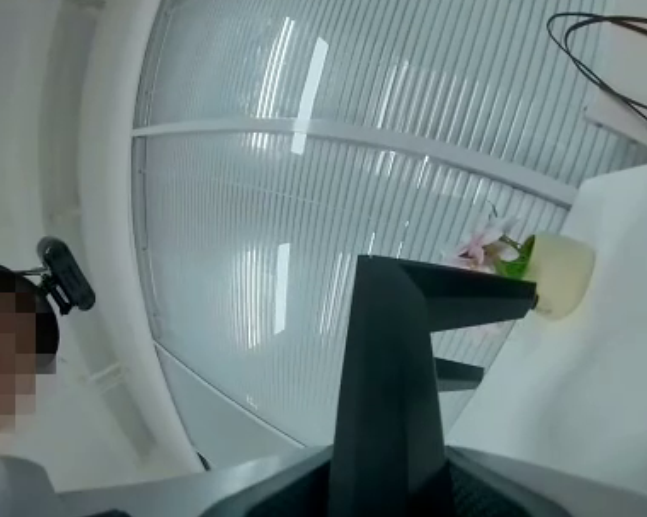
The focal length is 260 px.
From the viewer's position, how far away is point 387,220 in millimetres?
548

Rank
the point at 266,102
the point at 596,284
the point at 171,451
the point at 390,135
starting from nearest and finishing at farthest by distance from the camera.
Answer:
the point at 596,284 < the point at 390,135 < the point at 266,102 < the point at 171,451

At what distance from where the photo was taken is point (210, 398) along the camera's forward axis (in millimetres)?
1187

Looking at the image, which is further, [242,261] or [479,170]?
[242,261]

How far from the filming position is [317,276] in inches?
26.27

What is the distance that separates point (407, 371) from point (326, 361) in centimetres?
66.4

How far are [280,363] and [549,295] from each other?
789mm

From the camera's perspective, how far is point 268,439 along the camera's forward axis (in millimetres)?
995

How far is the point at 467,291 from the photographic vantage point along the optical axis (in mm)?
120

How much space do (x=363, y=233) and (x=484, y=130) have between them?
322 mm

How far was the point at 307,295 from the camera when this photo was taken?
0.696 meters

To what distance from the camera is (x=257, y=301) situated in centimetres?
80.9

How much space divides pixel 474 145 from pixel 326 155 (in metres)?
0.318

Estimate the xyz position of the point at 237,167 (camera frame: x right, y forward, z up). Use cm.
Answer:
(-24.8, 76.0, 26.3)

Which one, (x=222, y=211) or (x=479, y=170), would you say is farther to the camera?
(x=222, y=211)

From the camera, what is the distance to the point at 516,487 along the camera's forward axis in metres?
0.040

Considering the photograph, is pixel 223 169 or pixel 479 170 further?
pixel 223 169

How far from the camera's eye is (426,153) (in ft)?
1.508

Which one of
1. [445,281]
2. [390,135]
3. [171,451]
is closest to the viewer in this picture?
[445,281]

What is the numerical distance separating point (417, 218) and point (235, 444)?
1500 millimetres

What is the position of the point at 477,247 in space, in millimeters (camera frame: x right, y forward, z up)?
(153, 233, 17)

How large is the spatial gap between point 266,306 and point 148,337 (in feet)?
3.637

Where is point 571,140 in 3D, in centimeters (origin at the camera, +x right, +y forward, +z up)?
(40.0, 31.4, 23.8)
